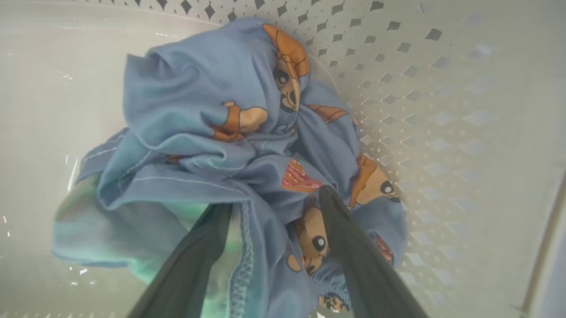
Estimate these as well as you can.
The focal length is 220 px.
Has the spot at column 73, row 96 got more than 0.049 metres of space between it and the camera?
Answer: yes
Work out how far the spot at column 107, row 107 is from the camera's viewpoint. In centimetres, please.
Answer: 12.7 centimetres
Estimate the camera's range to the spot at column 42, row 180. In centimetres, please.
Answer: 12.1 centimetres
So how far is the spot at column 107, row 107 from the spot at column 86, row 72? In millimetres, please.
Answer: 21 millimetres
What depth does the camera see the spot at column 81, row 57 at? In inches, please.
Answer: 4.6 inches
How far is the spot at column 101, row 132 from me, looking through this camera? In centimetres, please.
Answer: 12.8 centimetres
